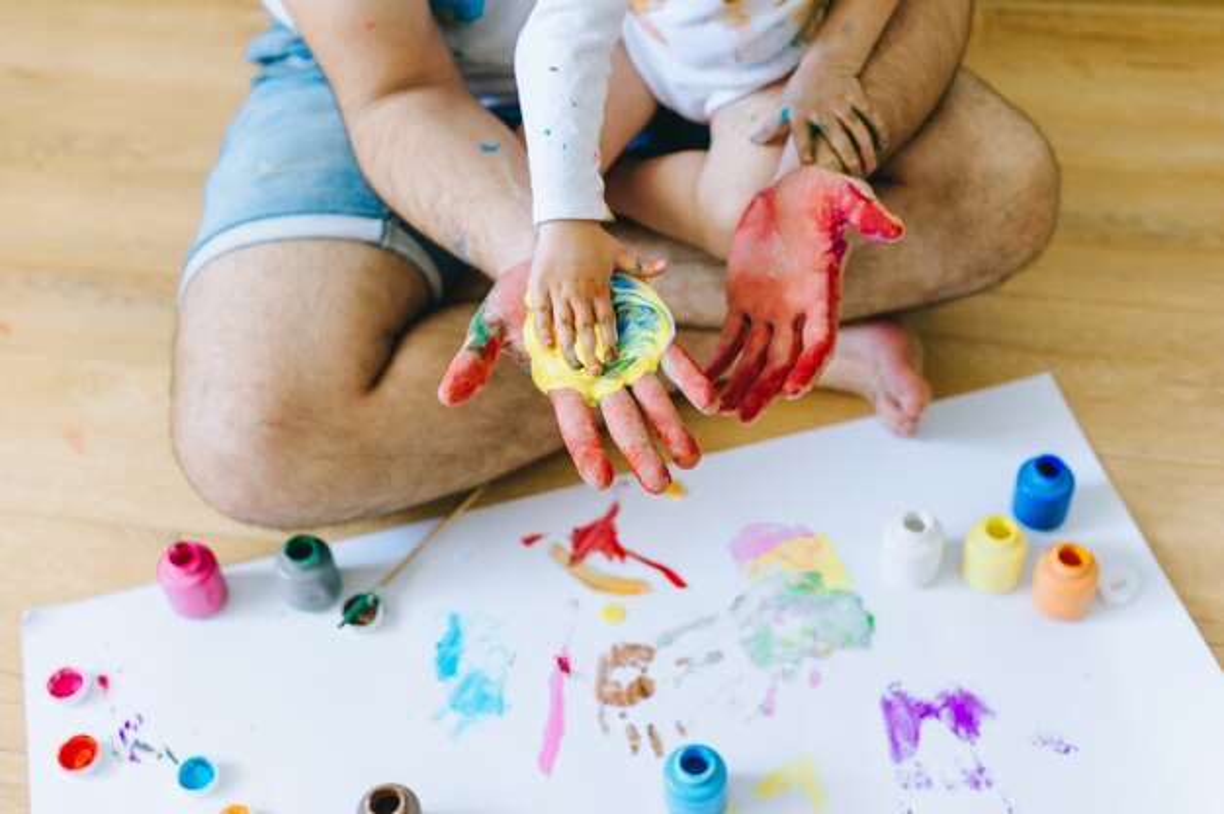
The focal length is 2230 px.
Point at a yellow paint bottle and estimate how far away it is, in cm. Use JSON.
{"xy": [994, 554], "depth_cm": 139.1}
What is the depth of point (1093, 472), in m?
1.487
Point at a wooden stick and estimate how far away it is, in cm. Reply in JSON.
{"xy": [429, 537], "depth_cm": 148.2}
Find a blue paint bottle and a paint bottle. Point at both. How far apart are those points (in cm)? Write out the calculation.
Blue paint bottle: pixel (1043, 492), depth ≈ 141.9 cm
Paint bottle: pixel (912, 548), depth ≈ 139.4 cm
Difference across the image ≈ 9.3 cm
Depth difference = 141.9 - 139.4 = 2.5 cm
Distance = sqrt(difference across the image^2 + depth difference^2) = sqrt(9.3^2 + 2.5^2) = 9.6 cm
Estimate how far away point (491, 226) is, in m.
1.442
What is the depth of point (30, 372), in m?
1.624
